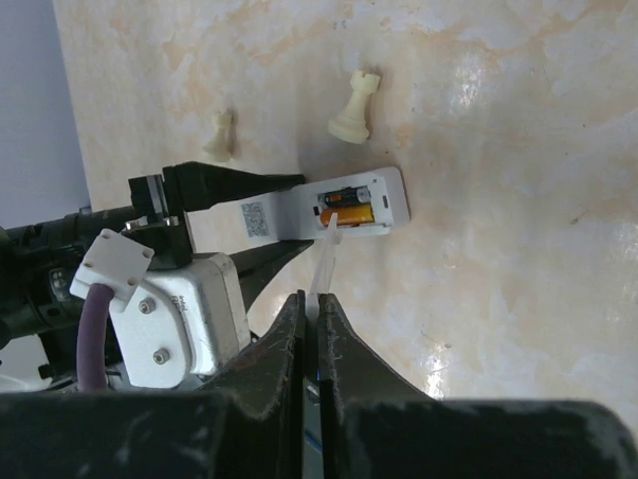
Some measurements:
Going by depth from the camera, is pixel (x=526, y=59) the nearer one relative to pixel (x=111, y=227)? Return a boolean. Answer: True
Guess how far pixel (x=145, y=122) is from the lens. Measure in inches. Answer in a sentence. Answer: The camera is separated from pixel (x=145, y=122) by 19.3in.
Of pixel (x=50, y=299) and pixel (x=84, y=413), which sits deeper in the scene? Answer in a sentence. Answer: Of pixel (x=50, y=299) and pixel (x=84, y=413), the camera is farther from pixel (x=50, y=299).
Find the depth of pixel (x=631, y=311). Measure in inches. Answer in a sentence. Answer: Pixel (x=631, y=311) sits 7.4in from the camera.
